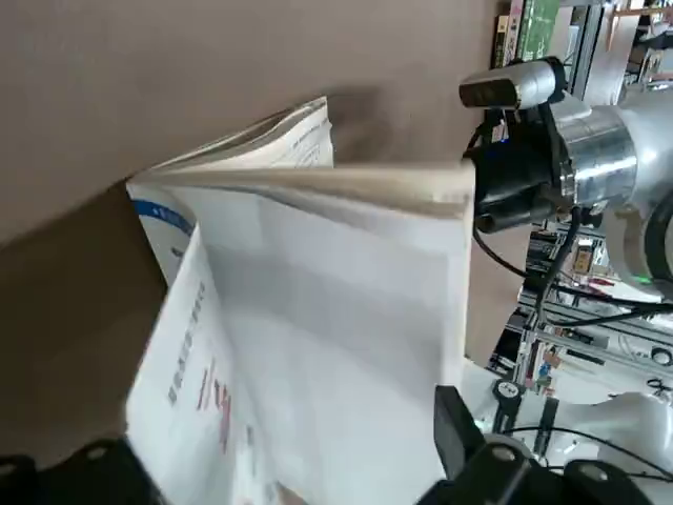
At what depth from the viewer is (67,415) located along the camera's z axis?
0.209 m

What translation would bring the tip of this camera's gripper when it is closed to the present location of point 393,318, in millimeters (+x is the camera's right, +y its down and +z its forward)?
(30, -27, 7)

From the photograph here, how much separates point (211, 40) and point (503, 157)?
0.723 ft

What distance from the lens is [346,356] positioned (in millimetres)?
181

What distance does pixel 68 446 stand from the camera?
0.701 ft

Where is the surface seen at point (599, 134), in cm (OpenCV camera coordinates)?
(19.8, -9.4, 30.6)

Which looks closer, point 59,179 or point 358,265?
point 358,265

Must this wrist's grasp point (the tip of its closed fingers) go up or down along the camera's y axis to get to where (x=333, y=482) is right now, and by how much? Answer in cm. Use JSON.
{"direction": "down", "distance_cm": 7.4}

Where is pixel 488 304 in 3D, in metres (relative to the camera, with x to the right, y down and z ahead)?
(0.368, 0.114, 0.998)

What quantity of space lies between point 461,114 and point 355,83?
0.271 m

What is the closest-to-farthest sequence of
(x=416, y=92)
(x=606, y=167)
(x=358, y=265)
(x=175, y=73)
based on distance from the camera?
(x=358, y=265), (x=175, y=73), (x=606, y=167), (x=416, y=92)

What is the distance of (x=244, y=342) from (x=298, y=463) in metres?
0.085

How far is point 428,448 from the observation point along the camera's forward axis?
0.607 feet

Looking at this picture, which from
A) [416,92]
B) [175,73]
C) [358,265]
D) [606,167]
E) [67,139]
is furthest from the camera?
[416,92]

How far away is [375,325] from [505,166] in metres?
0.205

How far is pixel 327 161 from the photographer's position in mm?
334

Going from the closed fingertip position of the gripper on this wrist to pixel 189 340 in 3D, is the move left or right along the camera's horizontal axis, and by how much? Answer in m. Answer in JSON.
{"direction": "left", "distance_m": 0.043}

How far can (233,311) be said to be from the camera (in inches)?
7.46

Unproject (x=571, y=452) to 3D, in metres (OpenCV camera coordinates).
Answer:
(0.424, 0.354, 0.734)

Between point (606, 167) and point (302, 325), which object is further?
point (606, 167)

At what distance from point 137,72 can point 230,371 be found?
0.153 m

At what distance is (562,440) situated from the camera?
0.737m

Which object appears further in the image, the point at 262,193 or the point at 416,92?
the point at 416,92

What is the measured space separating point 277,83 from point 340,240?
0.553ft

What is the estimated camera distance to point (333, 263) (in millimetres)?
161

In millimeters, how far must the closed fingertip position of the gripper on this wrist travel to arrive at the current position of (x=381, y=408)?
46

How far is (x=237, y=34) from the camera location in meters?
0.241
